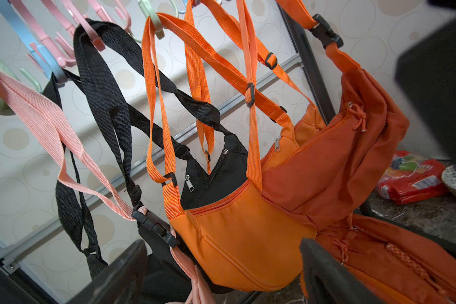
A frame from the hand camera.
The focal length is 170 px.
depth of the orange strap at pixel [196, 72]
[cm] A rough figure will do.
About 30 centimetres.
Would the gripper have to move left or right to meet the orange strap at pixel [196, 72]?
Left.
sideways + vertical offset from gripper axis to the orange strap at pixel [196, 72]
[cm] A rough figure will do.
Left: 5 centimetres, then up: 7 centimetres.
